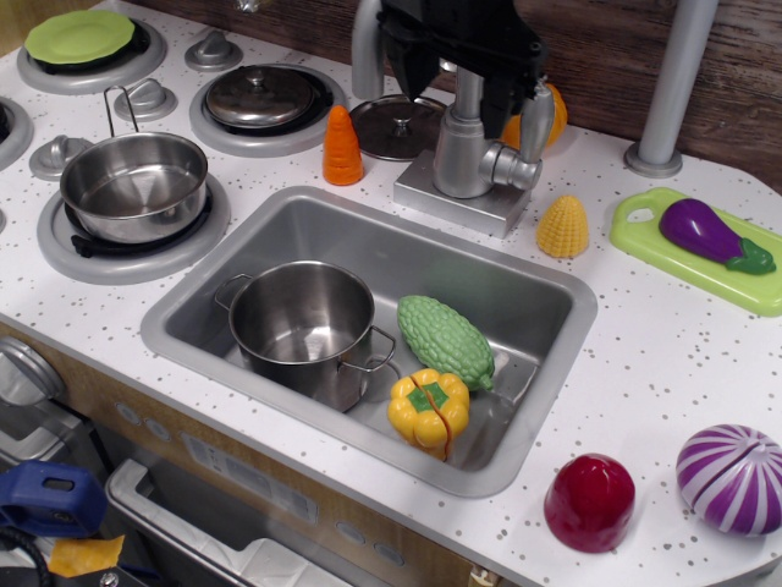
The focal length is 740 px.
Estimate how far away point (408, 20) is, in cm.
39.1
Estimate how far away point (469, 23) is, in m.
0.353
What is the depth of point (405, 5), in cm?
37.1
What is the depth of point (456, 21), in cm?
34.9
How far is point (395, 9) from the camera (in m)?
0.386
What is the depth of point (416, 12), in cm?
36.8
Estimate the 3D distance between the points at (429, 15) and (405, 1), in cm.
2.2
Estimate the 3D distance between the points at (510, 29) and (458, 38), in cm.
2.5
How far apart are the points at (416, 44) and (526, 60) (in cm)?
7.9
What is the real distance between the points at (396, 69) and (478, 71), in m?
0.053
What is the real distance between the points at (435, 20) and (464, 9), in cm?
2.0
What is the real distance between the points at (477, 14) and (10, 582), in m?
0.305
